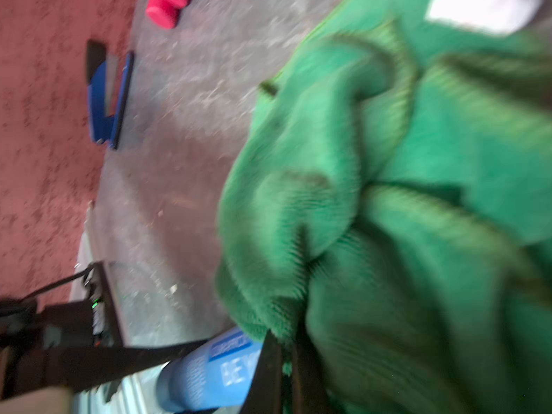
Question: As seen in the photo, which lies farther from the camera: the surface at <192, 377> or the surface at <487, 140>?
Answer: the surface at <192, 377>

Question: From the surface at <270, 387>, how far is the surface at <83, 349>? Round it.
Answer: 11 cm

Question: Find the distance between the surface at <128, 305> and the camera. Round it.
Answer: 31 cm

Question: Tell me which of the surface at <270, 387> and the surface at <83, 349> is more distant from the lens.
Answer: the surface at <83, 349>

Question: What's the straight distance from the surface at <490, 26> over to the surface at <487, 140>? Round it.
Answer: 3 cm

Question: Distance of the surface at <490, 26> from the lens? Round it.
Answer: 6 cm

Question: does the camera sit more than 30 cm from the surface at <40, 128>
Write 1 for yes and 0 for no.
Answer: 1

